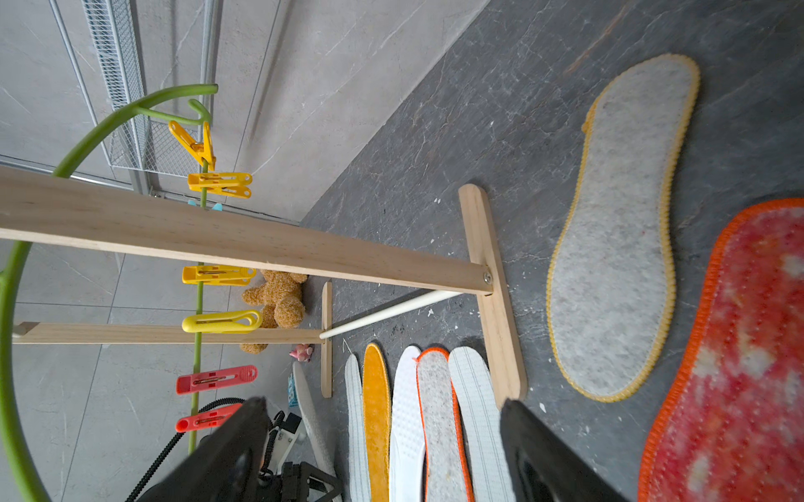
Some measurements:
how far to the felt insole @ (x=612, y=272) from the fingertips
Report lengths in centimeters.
20.3
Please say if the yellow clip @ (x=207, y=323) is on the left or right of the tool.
left
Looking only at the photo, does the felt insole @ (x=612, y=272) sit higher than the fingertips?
yes
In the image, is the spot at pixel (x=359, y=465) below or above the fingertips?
below
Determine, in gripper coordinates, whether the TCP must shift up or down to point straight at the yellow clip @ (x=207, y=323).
down
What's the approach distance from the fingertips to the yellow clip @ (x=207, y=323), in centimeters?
10.4
